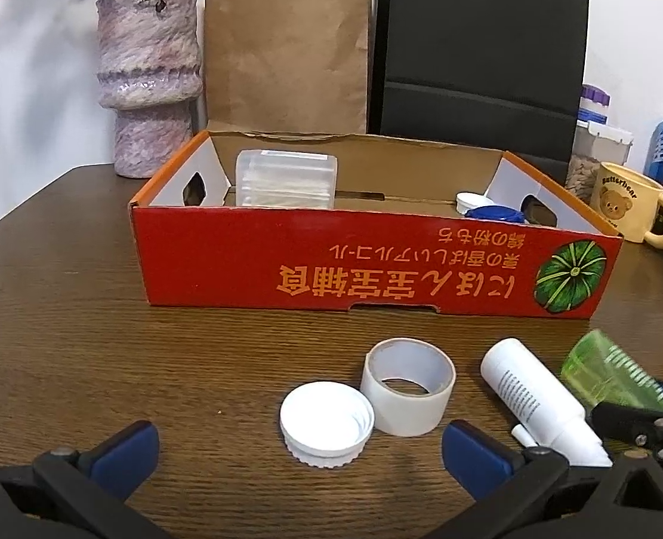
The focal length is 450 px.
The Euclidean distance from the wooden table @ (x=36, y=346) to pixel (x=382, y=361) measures 21.0 cm.
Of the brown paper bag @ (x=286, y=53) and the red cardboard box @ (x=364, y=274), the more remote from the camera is the brown paper bag.
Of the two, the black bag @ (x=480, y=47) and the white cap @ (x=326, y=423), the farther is the black bag.
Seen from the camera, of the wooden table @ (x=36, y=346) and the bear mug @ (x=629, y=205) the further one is the bear mug.
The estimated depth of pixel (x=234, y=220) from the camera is 24.7 cm.
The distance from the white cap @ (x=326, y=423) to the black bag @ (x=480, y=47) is 46.3 cm.
